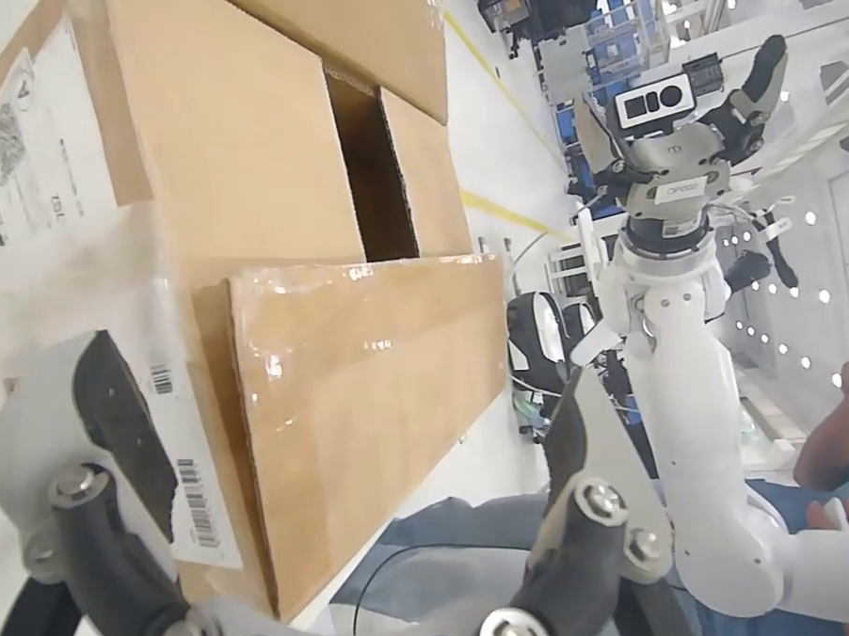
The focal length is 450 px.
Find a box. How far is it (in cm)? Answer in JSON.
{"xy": [149, 148], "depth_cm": 13.9}
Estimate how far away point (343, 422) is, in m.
0.182
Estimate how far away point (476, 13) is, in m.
4.099
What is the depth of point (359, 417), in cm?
19.1
